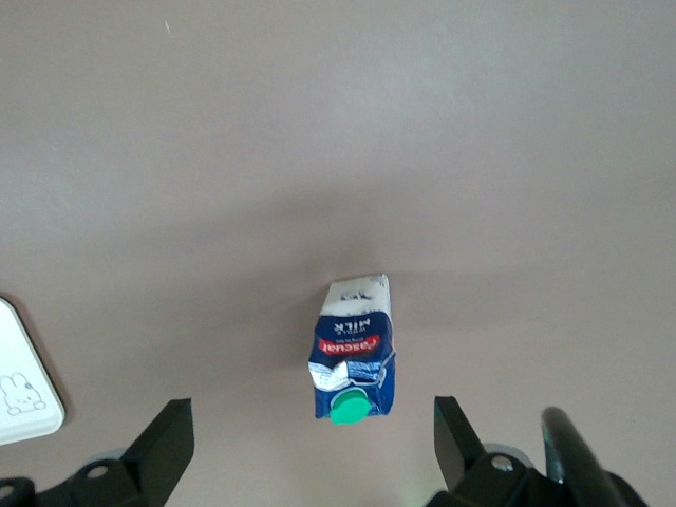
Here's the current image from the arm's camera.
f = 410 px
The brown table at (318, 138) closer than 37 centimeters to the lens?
No.
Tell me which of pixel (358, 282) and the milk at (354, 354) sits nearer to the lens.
milk at (354, 354)
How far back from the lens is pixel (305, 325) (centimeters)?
55.1
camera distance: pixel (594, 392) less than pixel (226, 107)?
No.
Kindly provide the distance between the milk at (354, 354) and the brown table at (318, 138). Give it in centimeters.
26.2
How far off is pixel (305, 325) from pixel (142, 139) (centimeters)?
30.9
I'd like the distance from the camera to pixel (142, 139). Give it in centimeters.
48.9
